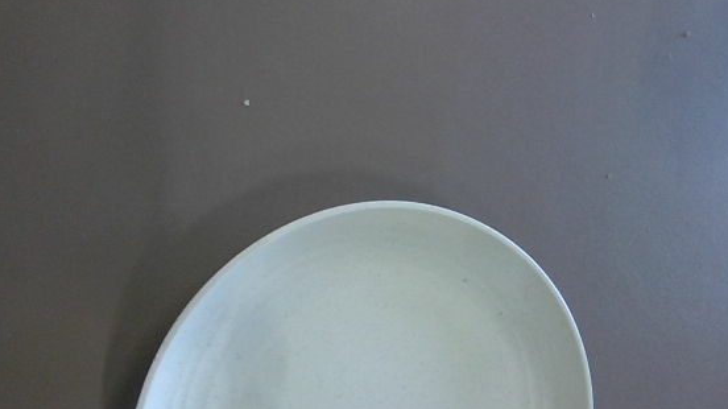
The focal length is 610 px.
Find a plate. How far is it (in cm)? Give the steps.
Position in the image: (385, 346)
Edges: (149, 371), (588, 371)
Size in the image = 588 - 149 = 439 px
Actual size ≈ 20.8 cm
Distance = focal length × actual size / size in the image = 610 × 20.8 / 439 = 28.9 cm
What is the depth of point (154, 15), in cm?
25.7
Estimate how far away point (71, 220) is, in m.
0.249
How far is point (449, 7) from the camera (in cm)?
30.0
